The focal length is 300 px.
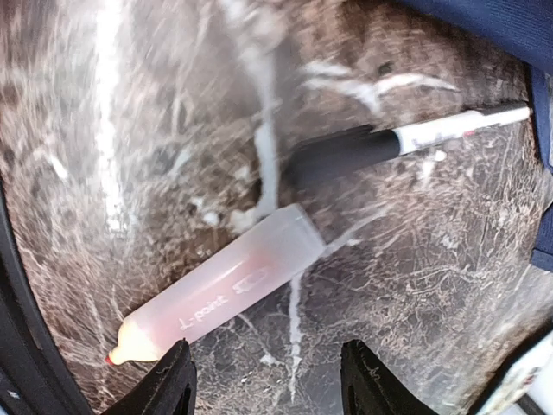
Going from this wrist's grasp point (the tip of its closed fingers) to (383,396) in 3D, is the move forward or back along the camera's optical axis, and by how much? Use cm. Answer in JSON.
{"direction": "back", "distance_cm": 3.3}

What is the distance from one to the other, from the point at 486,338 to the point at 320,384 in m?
0.17

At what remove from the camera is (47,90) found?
0.235 ft

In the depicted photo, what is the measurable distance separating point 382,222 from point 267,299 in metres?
0.06

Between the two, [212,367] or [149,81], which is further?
[212,367]

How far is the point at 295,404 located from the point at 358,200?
12.9cm

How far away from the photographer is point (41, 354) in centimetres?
10.3

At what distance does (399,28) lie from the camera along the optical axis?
0.297 ft

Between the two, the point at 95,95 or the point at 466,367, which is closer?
the point at 95,95

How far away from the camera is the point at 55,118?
76 millimetres

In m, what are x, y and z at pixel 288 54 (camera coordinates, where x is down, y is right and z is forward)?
(-0.050, 0.006, 0.087)

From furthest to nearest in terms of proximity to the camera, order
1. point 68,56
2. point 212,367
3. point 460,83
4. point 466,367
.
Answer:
1. point 466,367
2. point 212,367
3. point 460,83
4. point 68,56

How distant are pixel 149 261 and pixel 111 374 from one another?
72 millimetres

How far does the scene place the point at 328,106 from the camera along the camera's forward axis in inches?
3.77

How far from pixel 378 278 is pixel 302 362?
0.06m

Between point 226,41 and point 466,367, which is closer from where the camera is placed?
point 226,41

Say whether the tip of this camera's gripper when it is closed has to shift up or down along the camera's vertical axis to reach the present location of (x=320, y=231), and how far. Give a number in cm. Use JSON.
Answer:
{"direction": "up", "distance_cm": 4.3}

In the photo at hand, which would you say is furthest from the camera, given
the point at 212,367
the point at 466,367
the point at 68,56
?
the point at 466,367

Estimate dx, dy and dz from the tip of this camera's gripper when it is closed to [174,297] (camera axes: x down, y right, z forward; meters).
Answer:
(-0.018, -0.036, 0.010)

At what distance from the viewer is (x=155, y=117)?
0.08 m

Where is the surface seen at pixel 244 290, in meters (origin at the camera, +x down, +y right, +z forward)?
(0.031, -0.009, 0.108)

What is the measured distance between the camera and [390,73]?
0.10 meters

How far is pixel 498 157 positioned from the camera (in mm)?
123

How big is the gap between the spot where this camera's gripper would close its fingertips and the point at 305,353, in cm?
4.9

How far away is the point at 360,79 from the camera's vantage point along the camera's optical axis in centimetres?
9.4

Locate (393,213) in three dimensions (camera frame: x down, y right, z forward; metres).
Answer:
(0.002, 0.053, 0.117)
